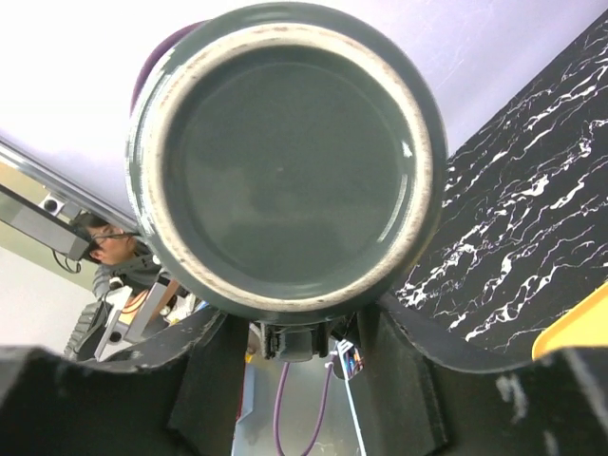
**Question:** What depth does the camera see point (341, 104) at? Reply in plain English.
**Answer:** I'd estimate 3.8 inches.

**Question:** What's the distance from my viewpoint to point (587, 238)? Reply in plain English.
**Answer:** I'd estimate 18.5 inches.

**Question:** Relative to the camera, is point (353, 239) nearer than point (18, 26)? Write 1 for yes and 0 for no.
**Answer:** 1

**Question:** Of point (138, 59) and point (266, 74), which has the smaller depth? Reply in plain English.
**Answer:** Point (266, 74) is nearer the lens.

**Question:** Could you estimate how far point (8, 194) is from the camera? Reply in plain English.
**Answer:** I'd say 24.6 inches.

